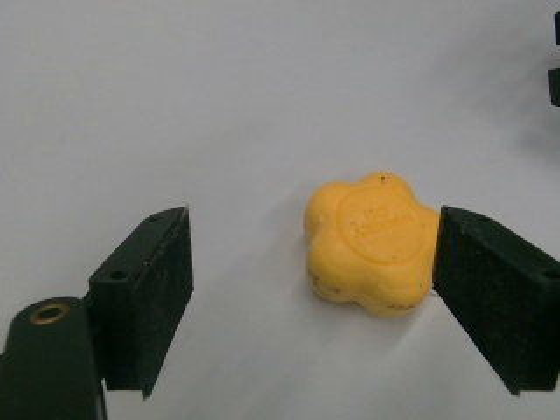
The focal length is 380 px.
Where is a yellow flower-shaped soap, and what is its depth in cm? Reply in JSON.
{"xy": [373, 242], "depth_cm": 15.3}
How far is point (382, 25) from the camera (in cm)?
29.9
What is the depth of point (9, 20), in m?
0.283
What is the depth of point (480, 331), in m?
0.083
